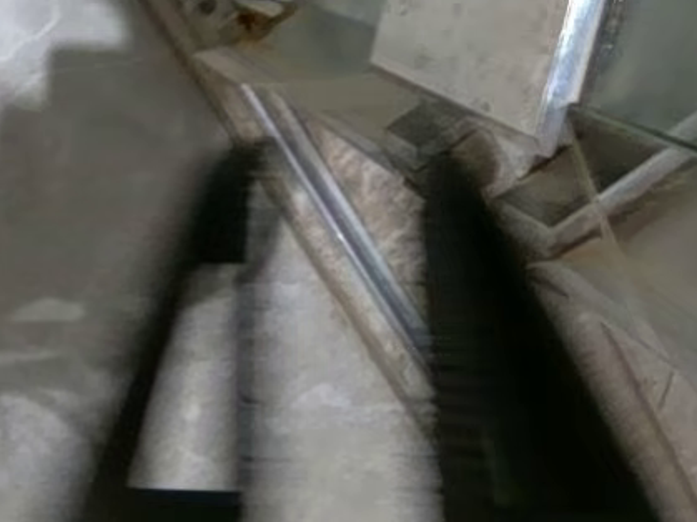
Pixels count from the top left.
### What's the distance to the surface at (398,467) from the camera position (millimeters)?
653 millimeters

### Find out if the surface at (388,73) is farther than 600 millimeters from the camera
Nope

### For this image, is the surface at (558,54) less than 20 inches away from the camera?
Yep

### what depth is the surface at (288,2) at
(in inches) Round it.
16 inches

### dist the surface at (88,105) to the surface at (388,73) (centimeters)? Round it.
26 centimeters

